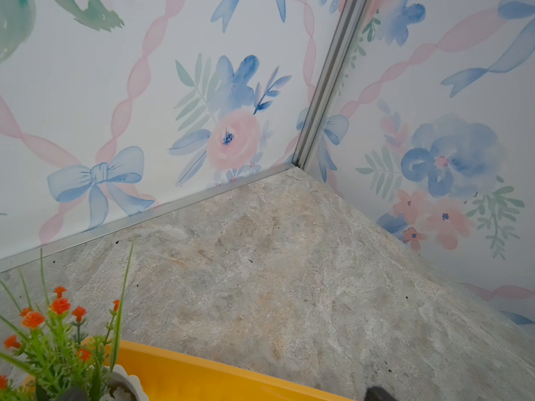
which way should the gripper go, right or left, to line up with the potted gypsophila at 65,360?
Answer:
left
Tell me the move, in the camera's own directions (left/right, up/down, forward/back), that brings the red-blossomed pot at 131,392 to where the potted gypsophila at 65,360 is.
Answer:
2.7 cm to the left, 4.3 cm up, 4.7 cm back
